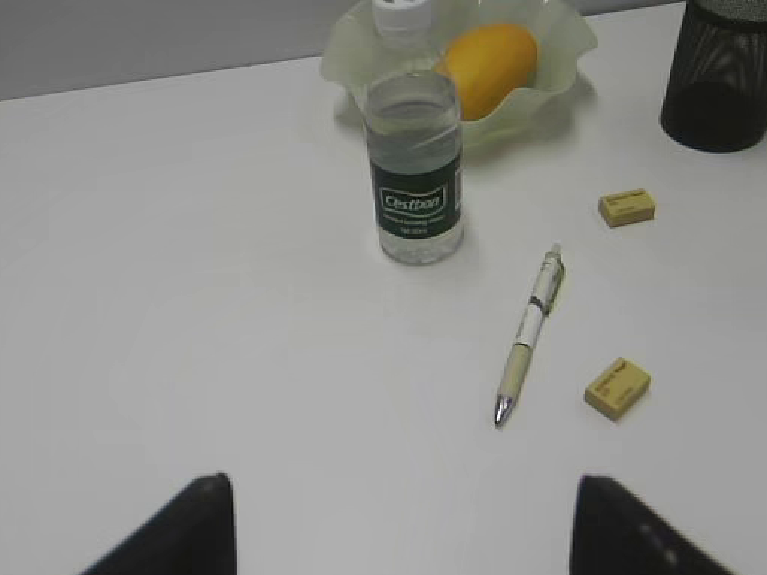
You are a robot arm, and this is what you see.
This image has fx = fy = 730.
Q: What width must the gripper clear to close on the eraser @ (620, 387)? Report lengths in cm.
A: About 2.2 cm
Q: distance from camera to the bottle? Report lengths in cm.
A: About 40.8 cm
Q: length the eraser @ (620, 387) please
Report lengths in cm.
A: About 3.3 cm
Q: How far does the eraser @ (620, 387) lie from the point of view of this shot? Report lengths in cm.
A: About 39.2 cm
